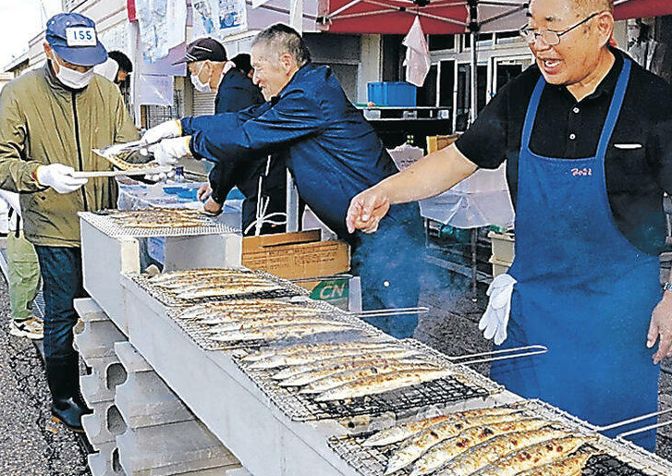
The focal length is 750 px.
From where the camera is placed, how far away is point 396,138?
376 inches

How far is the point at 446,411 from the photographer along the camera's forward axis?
1.90 metres

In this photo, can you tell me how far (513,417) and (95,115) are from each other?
3.52 m

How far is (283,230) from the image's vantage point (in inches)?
222

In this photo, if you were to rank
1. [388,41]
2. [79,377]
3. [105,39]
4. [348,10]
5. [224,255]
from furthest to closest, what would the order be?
[105,39] → [388,41] → [348,10] → [79,377] → [224,255]

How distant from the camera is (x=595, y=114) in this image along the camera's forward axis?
2499 mm

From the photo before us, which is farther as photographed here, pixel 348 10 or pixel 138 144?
pixel 348 10

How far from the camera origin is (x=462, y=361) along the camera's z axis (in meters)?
2.46

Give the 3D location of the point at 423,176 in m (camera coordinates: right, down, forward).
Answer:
(0.35, -0.24, 2.97)

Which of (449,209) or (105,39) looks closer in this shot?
(449,209)

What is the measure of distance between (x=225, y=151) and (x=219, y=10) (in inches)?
112

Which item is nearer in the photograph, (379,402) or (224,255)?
(379,402)

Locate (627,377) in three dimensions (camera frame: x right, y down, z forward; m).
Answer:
(1.03, 0.50, 2.63)

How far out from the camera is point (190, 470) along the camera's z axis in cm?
315

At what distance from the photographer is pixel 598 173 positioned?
2481mm

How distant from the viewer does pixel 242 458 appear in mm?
2038

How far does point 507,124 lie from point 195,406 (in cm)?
151

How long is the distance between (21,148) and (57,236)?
0.53 meters

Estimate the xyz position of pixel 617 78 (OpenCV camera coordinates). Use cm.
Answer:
(94, -53, 248)

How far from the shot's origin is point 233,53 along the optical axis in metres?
14.7

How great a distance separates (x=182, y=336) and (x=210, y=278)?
708 millimetres

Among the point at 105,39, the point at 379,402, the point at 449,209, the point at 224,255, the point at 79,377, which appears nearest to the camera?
the point at 379,402

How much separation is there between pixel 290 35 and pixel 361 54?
10.7 meters
